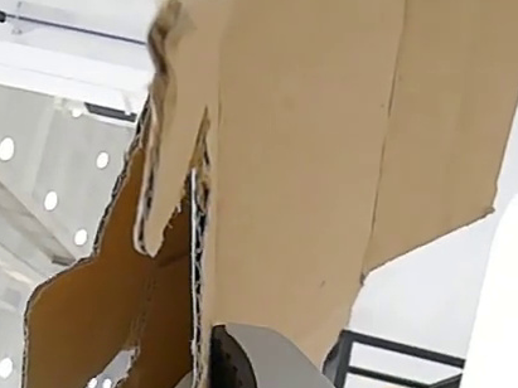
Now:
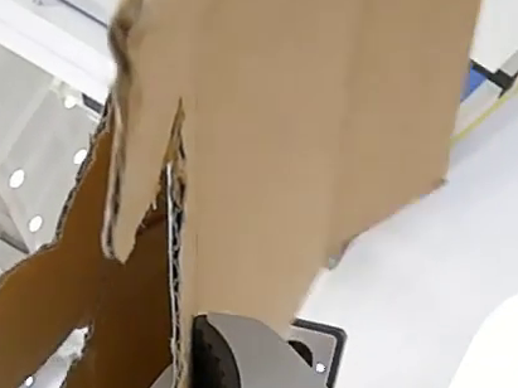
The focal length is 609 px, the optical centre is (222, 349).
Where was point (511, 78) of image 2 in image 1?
out of view
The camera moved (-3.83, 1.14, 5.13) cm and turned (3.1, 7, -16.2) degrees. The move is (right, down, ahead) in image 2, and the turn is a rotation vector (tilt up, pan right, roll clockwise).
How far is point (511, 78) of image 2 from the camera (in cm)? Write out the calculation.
In image 1: out of view, so can't triangulate
Depth by eye ≈ 341.7 cm
